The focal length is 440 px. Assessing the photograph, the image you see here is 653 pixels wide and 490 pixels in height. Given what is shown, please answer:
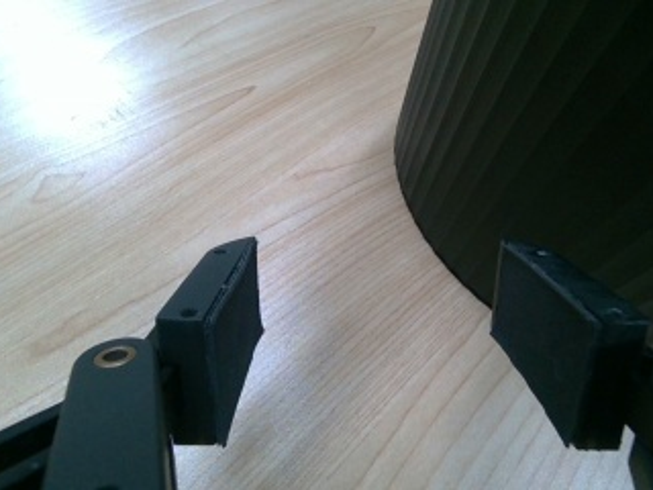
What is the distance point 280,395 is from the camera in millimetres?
148

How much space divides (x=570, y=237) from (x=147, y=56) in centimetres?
21.3

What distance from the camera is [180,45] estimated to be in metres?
0.24

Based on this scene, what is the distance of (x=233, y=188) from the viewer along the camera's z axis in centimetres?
19.1

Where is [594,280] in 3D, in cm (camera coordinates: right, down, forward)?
(4.9, 0.6, 7.9)

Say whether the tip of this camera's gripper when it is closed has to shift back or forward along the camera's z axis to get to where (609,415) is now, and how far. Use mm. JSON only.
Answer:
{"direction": "back", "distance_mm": 42}

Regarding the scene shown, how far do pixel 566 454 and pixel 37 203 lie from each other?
0.22m

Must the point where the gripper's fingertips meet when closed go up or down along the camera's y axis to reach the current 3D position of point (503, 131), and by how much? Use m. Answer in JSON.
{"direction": "up", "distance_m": 0.042}

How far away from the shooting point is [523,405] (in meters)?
0.16

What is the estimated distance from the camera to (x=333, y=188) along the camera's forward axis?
7.83 inches

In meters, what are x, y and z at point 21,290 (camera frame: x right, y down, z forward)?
(-0.105, 0.016, 0.154)

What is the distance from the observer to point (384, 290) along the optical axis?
17.5 cm

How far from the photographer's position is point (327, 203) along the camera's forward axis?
0.637 ft

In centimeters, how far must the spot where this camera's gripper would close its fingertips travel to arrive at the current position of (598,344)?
5.5

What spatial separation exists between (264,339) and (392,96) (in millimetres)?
152

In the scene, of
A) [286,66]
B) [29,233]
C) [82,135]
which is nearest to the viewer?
[29,233]

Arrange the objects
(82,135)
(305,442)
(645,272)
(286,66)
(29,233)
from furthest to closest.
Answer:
1. (286,66)
2. (82,135)
3. (29,233)
4. (305,442)
5. (645,272)

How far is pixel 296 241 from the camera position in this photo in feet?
0.59

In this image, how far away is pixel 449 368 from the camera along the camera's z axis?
16.2cm

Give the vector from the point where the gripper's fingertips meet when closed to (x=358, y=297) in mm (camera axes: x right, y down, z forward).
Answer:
(0, 13, 59)

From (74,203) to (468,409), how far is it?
0.17 meters

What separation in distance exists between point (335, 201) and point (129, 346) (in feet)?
0.44

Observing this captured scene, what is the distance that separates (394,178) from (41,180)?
0.15 meters

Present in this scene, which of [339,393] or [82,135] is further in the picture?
[82,135]

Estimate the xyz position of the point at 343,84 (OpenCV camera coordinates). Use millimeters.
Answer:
(10, -87, 239)

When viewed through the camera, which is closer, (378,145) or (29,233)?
(29,233)

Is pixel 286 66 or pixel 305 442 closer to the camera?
pixel 305 442
